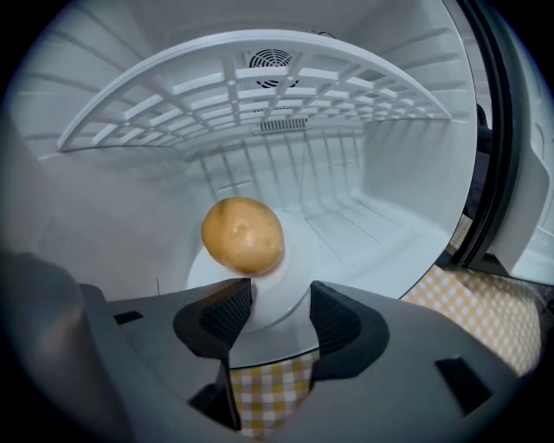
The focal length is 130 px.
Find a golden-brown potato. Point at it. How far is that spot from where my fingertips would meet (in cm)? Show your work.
Where the fingertips would meet: pixel (270, 282), depth: about 10.7 cm
Golden-brown potato: pixel (243, 234), depth: about 11.0 cm
Ahead = object depth - fingertip depth = 11.0 - 10.7 = 0.3 cm
Right of the fingertips: about -2.3 cm
Down from the fingertips: about -4.1 cm
Distance = sqrt(ahead^2 + right^2 + down^2) = sqrt(0.3^2 + (-2.3)^2 + (-4.1)^2) = 4.7 cm
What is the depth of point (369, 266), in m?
0.125
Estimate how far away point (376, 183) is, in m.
0.230
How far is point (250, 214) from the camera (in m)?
0.118
